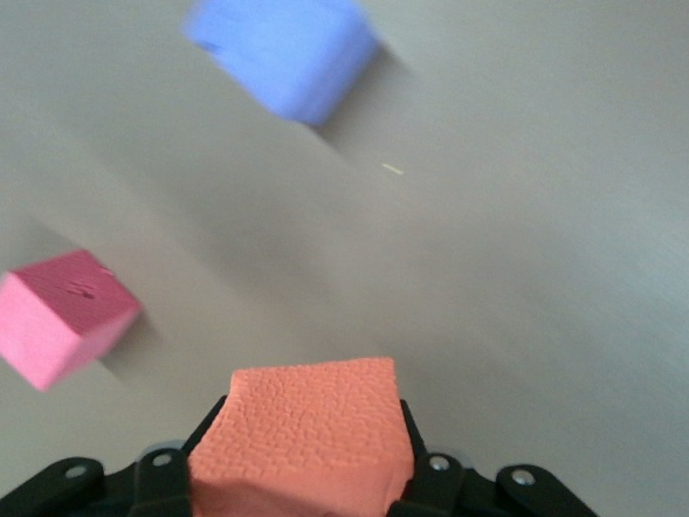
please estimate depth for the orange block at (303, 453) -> Roughly 114 millimetres.
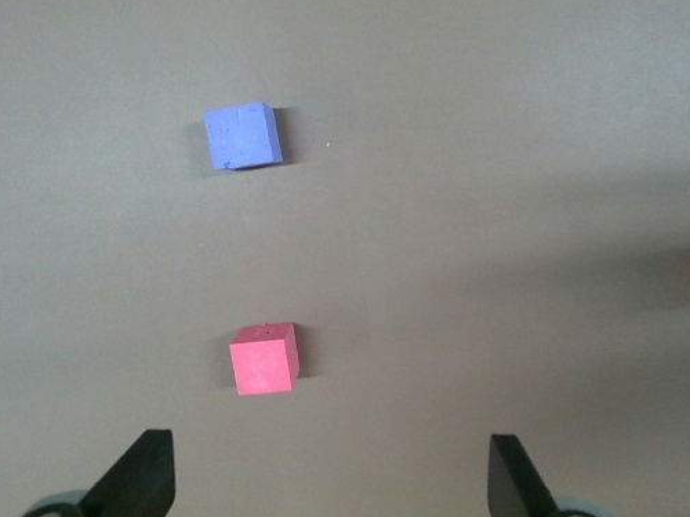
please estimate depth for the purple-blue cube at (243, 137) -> Roughly 535 millimetres.
